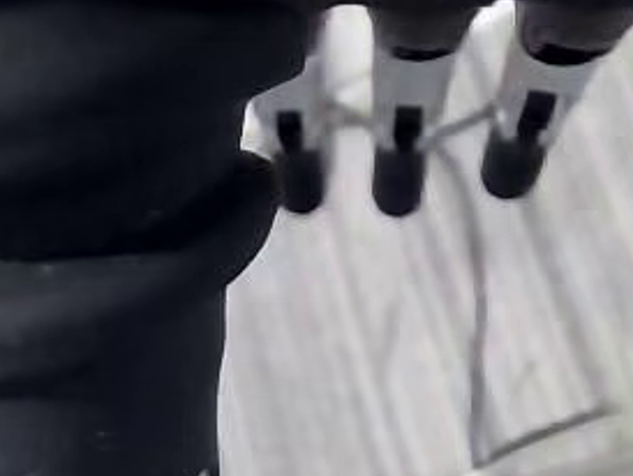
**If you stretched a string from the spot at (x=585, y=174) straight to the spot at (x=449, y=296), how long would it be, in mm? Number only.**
127

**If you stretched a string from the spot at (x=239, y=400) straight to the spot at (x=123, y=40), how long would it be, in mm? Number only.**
540

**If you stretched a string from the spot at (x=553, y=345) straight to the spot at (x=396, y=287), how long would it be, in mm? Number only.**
123

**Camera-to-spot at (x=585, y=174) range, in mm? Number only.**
466

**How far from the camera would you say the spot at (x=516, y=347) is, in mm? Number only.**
463

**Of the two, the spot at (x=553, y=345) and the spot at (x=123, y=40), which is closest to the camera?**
spot at (x=123, y=40)

